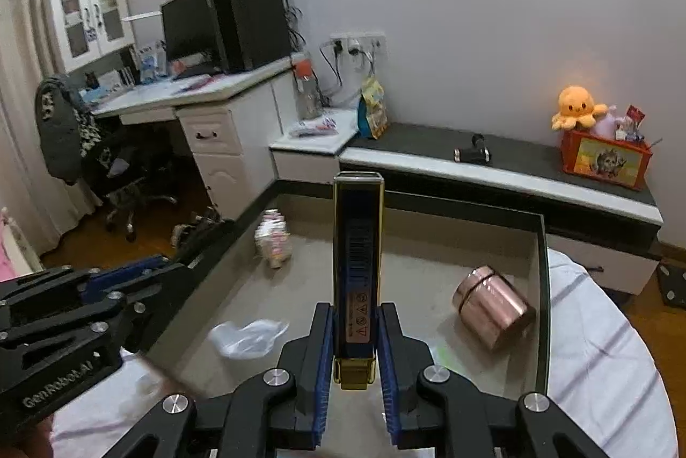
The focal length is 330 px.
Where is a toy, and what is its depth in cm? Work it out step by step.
Position in the image: (273, 238)
Endpoints: (265, 210), (280, 267)
Size in pixels = sqrt((280 - 265)^2 + (267 - 210)^2) = 59 px
Physical size: about 5.9 cm
Depth = focal length * physical size / size in pixels = 330 * 5.9 / 59 = 33.0 cm
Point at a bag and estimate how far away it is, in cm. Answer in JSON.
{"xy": [249, 338], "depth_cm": 21.6}
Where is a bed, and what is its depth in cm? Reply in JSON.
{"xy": [600, 346], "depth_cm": 20.7}
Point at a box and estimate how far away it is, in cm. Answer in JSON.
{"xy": [541, 292], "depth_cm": 21.5}
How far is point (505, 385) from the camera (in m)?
0.205
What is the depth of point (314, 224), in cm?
36.6
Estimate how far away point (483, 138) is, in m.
1.130
